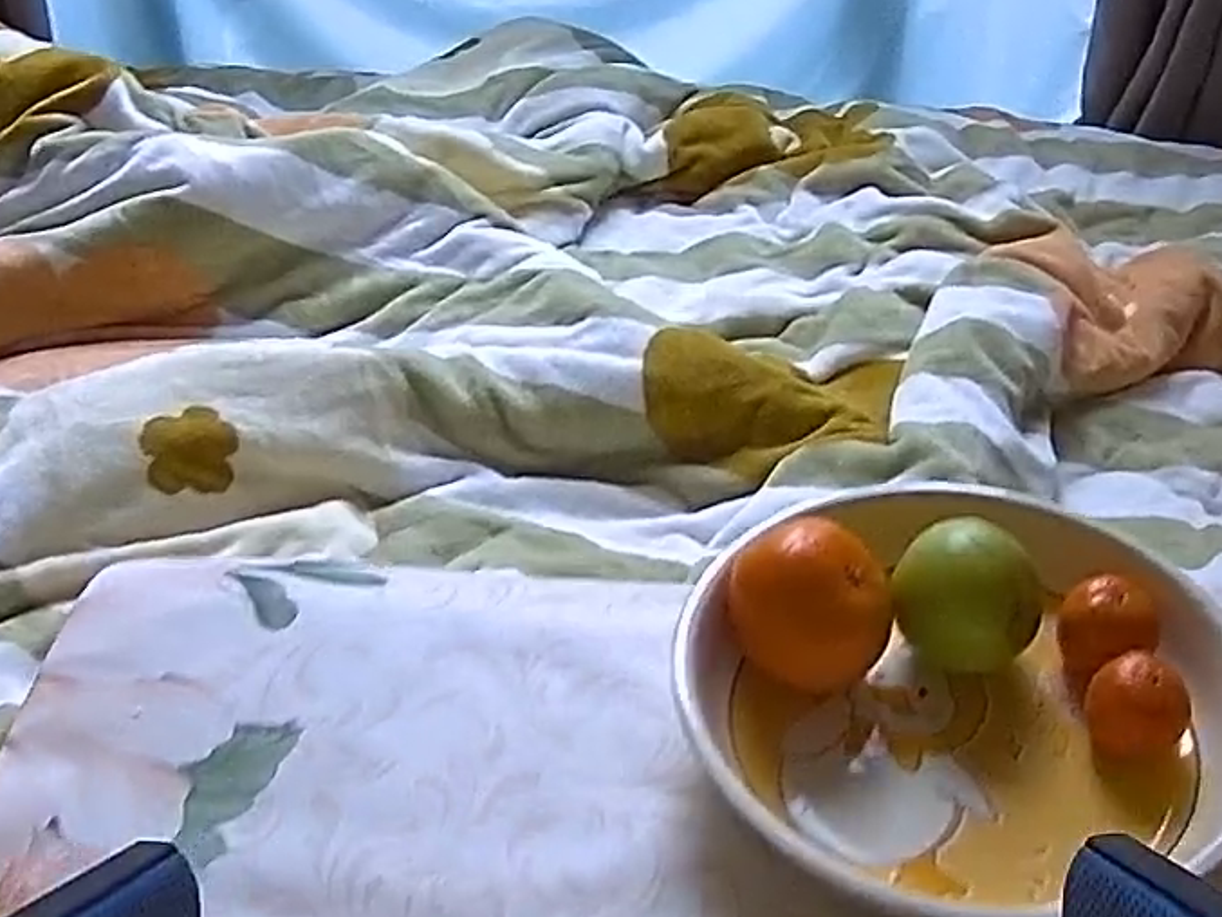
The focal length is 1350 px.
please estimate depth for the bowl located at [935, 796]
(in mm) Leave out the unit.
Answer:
412
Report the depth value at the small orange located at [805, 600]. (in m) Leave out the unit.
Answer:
0.423
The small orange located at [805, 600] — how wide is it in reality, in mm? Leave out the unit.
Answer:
52
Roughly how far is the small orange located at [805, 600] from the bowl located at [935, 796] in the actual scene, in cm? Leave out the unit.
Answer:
7.5
